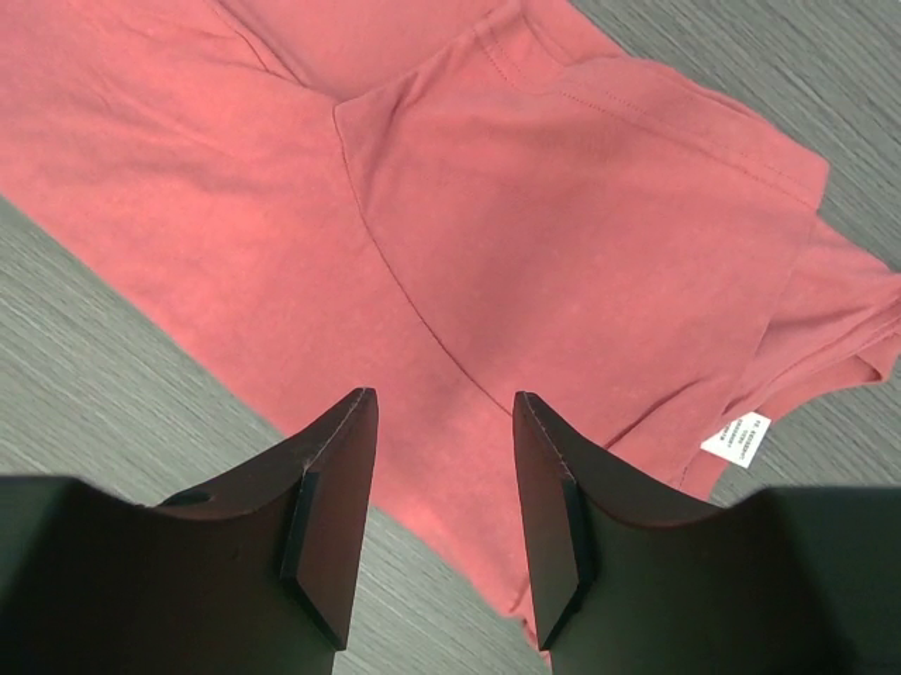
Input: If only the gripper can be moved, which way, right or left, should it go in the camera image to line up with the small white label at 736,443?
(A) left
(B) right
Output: B
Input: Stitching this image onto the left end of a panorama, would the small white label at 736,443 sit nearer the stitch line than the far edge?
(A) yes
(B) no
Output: A
